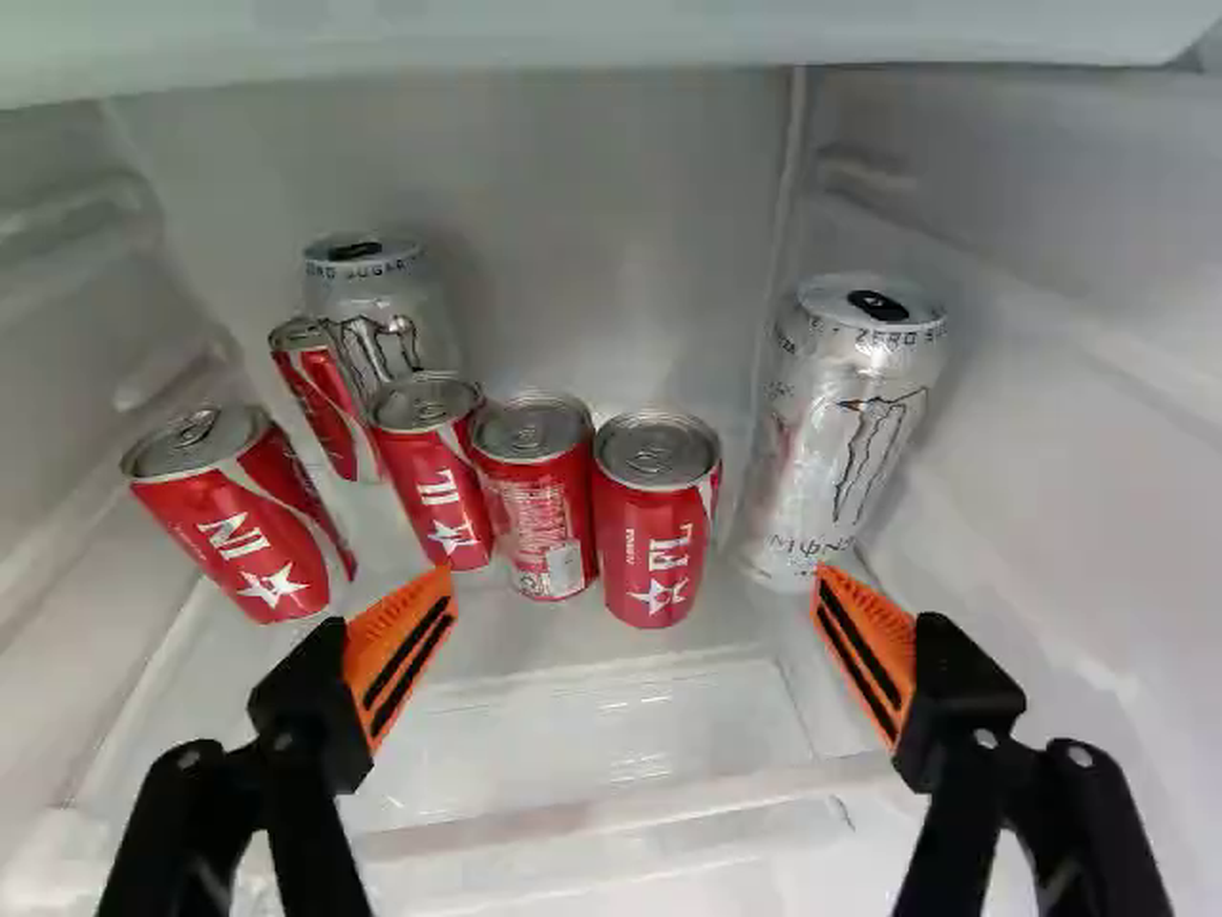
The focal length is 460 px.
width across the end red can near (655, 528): 53 millimeters.
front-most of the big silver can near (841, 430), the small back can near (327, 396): The big silver can.
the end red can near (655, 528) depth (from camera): 192 millimeters.
